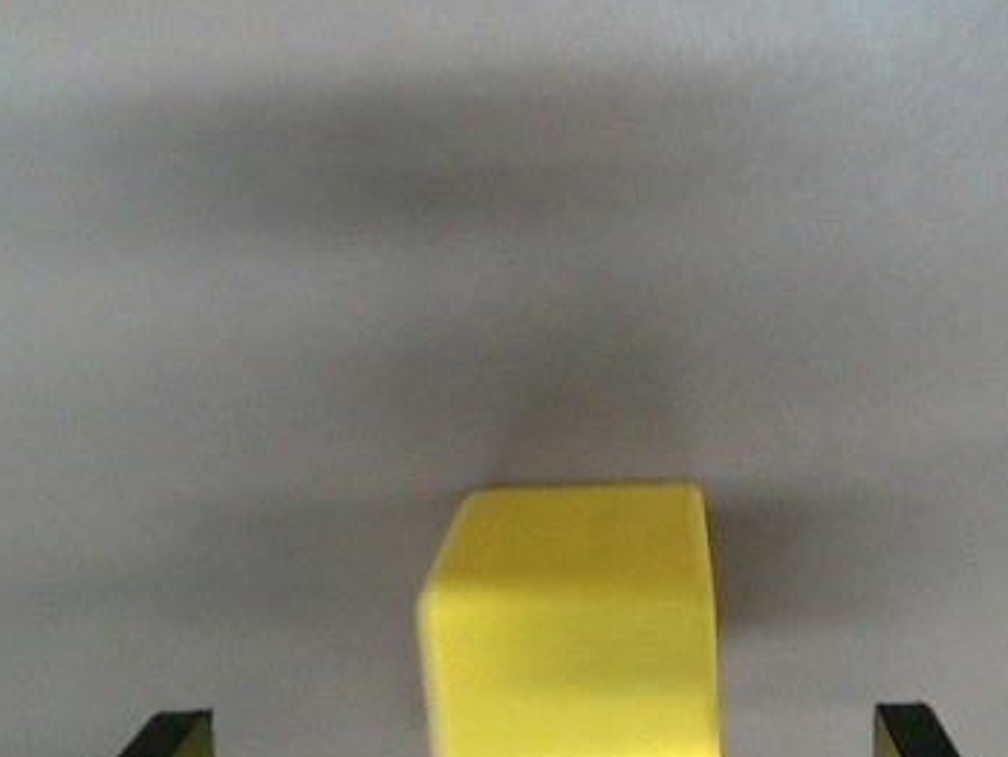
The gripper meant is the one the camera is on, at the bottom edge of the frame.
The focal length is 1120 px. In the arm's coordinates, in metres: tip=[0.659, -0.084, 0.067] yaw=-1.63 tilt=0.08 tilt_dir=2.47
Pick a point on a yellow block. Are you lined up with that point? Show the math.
Yellow block: at (570, 596)
Spot straight below the gripper: (561, 643)
Gap right in the image ≈ 0.002 m
Gap up in the image ≈ 0.008 m
Image right, in the arm's axes = (cos(yaw), sin(yaw)) = (cos(-1.63), sin(-1.63)) = (-0.059, -0.998)
Image up, in the arm's axes = (-sin(yaw), cos(yaw)) = (0.998, -0.059)
Move = gap right × image right + gap up × image up = 0.002 × (-0.059, -0.998) + 0.008 × (0.998, -0.059) = (0.008, -0.002) m
Target = tip + move = (0.659, -0.084) + (0.008, -0.002) = (0.667, -0.086) m
Length of the move = √(0.008² + (-0.002)²) = 0.008 m
Lined up (within 0.02 m)? 0.008 < 0.02, so yes
